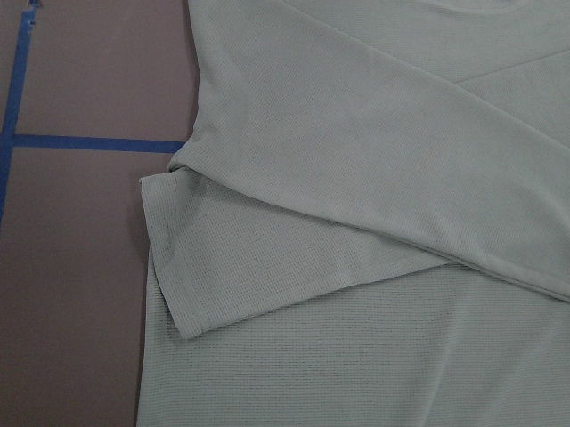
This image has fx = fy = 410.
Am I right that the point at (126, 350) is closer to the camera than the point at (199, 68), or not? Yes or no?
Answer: Yes.
